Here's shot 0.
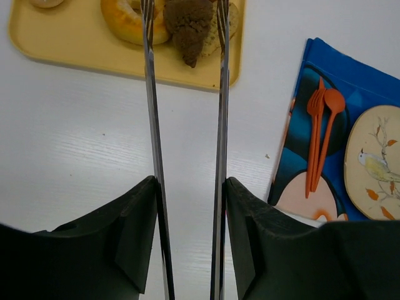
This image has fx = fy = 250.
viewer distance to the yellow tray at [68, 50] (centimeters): 32.3
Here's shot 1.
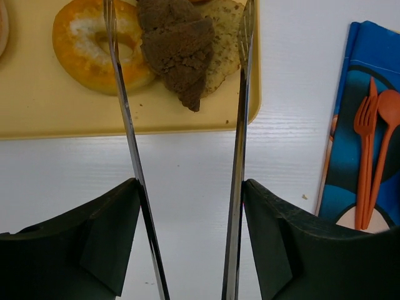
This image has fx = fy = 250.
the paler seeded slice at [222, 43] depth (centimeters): 23.9
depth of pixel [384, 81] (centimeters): 29.3
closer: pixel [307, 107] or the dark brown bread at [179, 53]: dark brown bread at [179, 53]
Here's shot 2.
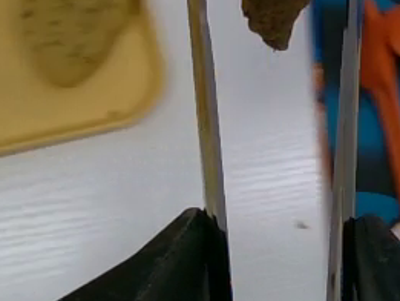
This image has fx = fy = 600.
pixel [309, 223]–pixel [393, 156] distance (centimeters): 7.3
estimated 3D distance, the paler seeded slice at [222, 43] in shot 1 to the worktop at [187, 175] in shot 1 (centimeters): 14.2
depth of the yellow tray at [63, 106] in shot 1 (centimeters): 24.9
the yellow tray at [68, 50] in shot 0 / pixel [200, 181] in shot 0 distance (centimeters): 25.1
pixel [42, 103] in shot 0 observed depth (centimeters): 31.3
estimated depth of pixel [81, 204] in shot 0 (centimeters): 31.4
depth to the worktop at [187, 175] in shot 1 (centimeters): 27.6
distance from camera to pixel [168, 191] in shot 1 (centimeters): 27.5
